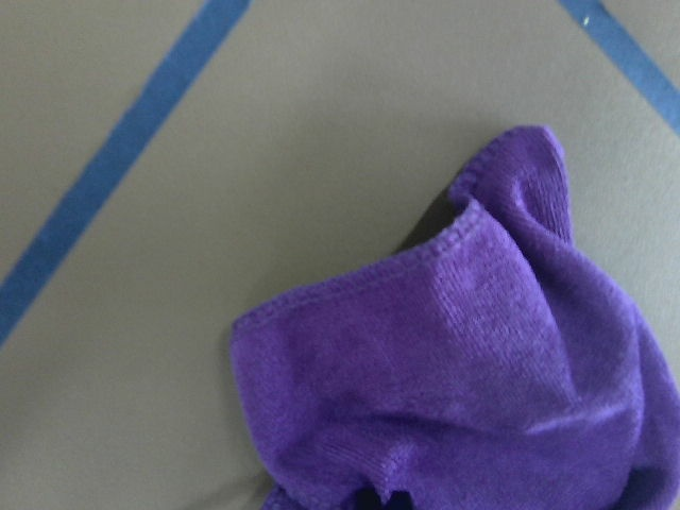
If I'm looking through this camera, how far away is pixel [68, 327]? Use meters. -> approximately 0.152 meters
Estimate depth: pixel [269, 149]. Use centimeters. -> approximately 15.2 centimeters
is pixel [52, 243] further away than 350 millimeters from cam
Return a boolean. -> false
